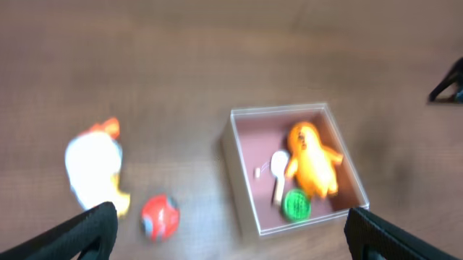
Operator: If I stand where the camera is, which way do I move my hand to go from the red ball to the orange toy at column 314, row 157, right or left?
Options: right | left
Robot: right
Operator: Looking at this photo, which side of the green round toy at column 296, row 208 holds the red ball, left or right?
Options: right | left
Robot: left
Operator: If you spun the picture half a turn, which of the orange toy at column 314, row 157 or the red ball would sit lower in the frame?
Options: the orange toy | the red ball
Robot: the orange toy
